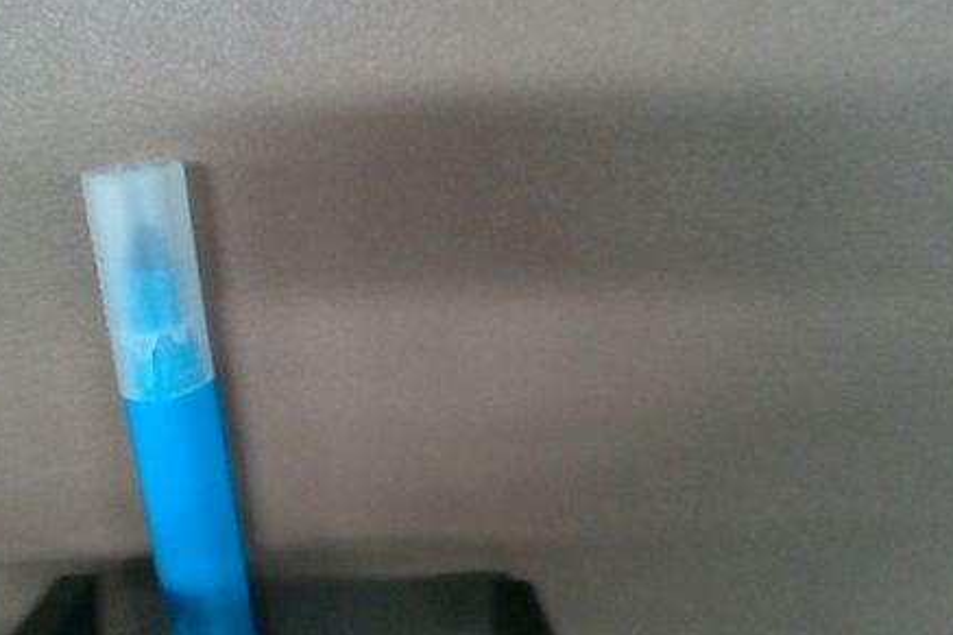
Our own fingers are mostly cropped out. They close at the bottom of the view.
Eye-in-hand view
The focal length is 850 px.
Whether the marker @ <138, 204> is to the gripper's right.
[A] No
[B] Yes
[A]
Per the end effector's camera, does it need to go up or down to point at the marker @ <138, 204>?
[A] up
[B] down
[A]
